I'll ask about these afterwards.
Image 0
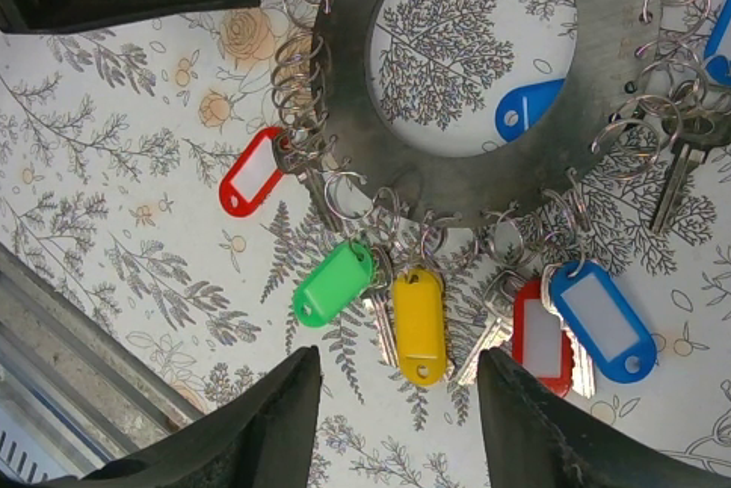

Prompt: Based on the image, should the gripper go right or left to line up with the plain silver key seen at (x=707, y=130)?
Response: Right.

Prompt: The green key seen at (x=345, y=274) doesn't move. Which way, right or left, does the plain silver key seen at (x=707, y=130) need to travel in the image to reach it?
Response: Left.

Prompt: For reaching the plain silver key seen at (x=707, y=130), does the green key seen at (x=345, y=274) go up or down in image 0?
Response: Up.

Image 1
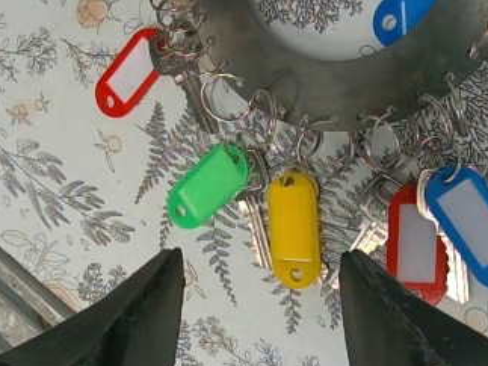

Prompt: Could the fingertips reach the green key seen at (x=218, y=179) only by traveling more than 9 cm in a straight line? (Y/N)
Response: Y.

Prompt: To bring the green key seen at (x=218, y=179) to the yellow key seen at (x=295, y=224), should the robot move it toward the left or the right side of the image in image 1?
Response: Right.

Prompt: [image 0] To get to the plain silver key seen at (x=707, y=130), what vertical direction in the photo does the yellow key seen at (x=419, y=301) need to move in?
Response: Up.

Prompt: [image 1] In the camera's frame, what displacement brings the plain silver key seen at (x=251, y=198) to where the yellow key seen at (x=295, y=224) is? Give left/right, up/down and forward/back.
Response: 1.8 cm right / 1.0 cm down / 1.4 cm back.

